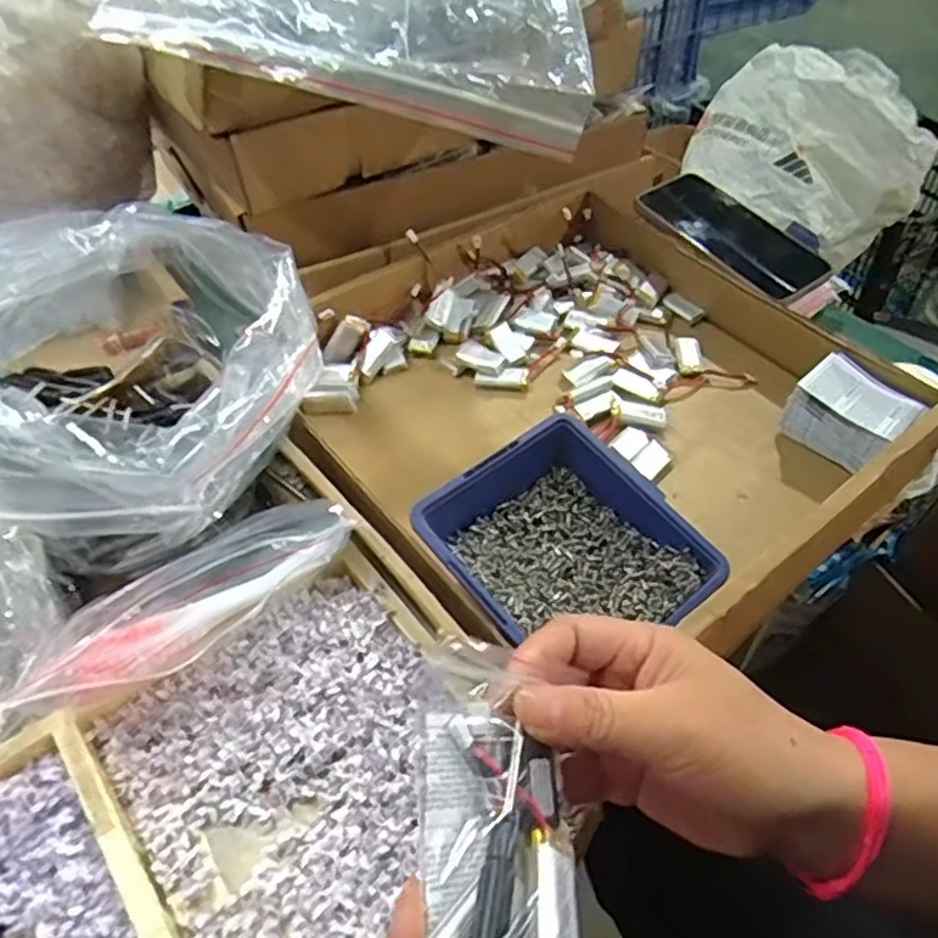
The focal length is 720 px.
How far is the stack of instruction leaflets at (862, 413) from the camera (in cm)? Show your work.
Edges: (797, 382), (892, 442)
Real size ≈ 7.9 cm
Size in pixels = √((892 − 797)² + (442 − 382)²) = 112 px
Depth = focal length × real size / size in pixels = 720 × 7.9 / 112 = 50.8 cm
